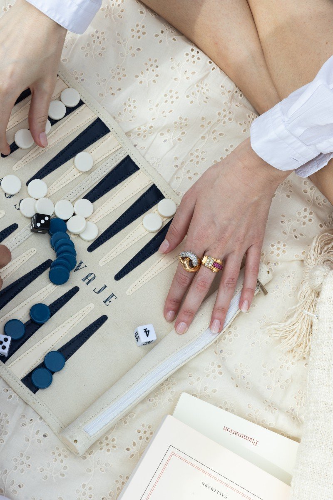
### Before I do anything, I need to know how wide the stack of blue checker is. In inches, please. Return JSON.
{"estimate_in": 0.8}

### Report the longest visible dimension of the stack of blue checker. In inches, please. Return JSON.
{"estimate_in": 2.4}

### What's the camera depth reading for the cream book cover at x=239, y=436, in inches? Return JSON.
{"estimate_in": 23.6}

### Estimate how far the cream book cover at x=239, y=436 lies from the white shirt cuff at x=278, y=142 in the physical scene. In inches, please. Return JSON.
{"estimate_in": 10.5}

